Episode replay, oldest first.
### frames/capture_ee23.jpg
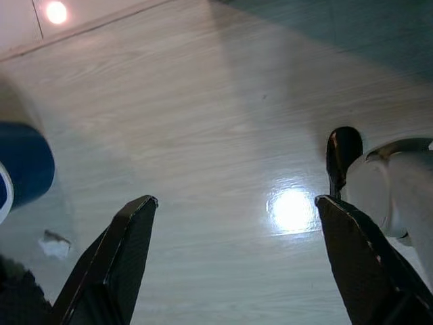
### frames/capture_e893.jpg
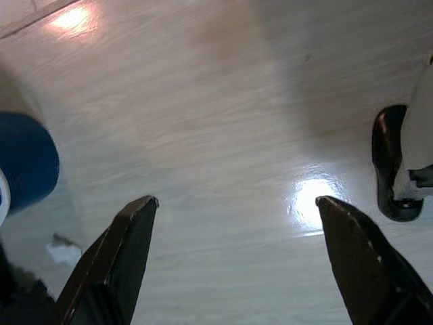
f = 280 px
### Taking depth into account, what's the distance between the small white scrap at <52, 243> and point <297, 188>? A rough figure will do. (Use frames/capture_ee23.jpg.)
That's roughly 68 centimetres.

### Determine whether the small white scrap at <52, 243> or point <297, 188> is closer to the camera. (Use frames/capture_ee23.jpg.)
It's point <297, 188>.

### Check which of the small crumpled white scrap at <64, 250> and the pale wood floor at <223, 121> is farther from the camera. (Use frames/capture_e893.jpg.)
The small crumpled white scrap, it's more distant.

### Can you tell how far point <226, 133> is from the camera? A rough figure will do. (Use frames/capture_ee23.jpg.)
Close to 63 centimetres.

